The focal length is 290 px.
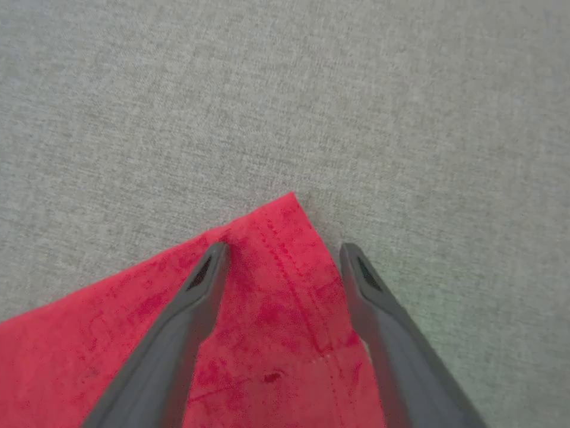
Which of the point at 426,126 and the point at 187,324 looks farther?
the point at 426,126

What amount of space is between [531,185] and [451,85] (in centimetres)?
5.5

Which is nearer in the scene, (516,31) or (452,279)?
(452,279)

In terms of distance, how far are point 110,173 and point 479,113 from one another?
160mm

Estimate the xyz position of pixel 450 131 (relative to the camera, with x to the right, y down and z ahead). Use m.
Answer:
(0.072, -0.036, 0.126)

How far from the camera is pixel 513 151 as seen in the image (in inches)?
4.96

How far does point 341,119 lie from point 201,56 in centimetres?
6.8

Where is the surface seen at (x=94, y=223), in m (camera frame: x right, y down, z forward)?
(-0.074, 0.004, 0.114)

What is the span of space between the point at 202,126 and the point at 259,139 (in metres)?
0.024

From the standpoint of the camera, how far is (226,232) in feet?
0.361

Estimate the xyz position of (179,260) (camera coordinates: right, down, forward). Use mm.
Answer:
(-39, 17, 107)

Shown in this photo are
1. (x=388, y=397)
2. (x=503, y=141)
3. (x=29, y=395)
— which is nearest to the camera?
(x=388, y=397)

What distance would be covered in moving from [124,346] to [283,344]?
0.185 feet

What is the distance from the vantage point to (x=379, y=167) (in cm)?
12.1

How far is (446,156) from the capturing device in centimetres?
12.4

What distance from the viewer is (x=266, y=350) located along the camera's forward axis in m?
0.105

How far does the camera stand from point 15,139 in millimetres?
120

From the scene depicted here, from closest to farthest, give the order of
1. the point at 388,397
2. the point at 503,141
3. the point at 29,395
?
the point at 388,397
the point at 29,395
the point at 503,141

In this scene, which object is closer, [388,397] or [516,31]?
[388,397]

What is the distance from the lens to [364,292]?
0.082 meters

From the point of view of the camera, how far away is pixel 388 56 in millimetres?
133

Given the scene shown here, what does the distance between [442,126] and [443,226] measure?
44 millimetres

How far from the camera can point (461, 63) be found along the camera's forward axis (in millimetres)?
134
